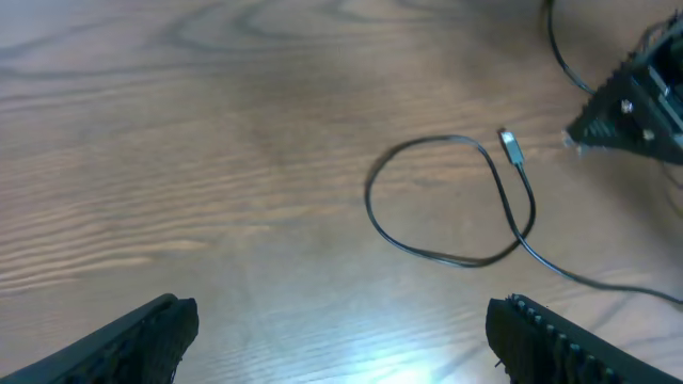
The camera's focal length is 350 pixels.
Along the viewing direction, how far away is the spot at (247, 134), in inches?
16 inches
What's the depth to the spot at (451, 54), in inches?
17 inches
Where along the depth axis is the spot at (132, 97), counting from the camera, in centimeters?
39 centimeters
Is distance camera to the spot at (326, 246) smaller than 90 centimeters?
yes
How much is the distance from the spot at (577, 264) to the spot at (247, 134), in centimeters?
42 centimeters
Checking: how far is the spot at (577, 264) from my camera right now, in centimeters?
41 centimeters
